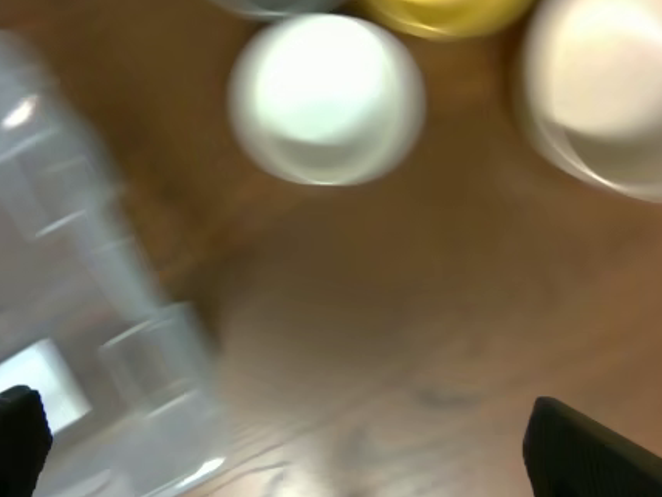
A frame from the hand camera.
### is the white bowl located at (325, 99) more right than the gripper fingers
yep

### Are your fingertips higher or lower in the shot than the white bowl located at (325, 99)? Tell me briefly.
In the shot, the fingertips appear lower than the white bowl located at (325, 99).

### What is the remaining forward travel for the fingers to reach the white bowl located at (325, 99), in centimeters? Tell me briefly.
About 33.4 cm, forward only.

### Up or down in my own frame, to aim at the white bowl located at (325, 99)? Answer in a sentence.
The gripper should go up.

